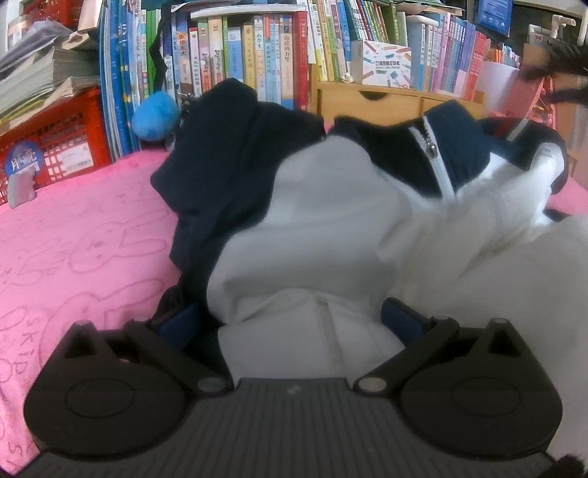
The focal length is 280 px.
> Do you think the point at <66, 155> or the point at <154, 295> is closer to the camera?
point at <154, 295>
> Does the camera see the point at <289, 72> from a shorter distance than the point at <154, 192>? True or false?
false
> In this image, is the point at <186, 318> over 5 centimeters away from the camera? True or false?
true
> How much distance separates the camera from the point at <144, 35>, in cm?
28.5
